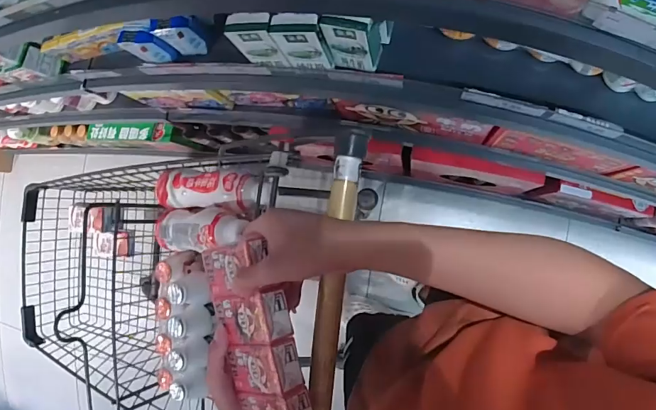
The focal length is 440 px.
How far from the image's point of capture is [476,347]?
1.195 ft

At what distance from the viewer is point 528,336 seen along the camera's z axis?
36.3cm

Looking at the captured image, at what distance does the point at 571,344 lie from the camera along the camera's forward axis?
349 mm

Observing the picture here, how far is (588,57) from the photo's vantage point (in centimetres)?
35.8

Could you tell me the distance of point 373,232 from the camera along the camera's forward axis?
34.3cm

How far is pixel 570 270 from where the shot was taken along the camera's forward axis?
11.89 inches

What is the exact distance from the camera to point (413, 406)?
35.6 cm

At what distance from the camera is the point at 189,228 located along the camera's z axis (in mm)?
582
